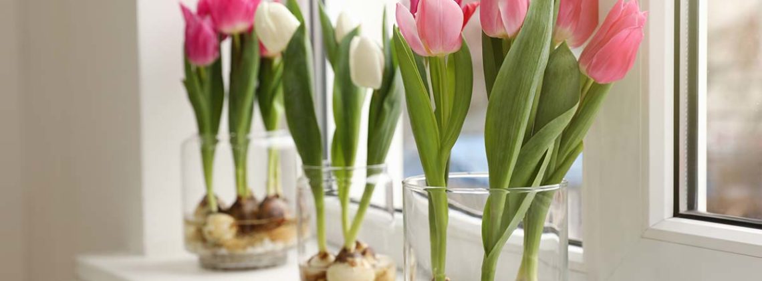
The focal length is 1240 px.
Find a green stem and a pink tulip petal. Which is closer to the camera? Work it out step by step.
Green stem: pixel (319, 206), depth: about 113.6 cm
Pink tulip petal: pixel (615, 57), depth: about 82.1 cm
Comparison: 82.1 < 113.6
Closer: pink tulip petal
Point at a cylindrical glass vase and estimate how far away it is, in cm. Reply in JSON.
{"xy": [234, 211], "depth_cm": 126.1}
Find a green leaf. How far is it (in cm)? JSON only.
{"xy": [420, 112], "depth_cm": 88.0}
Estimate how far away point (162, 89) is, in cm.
142.6
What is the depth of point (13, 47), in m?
1.62
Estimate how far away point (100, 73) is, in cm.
148.7
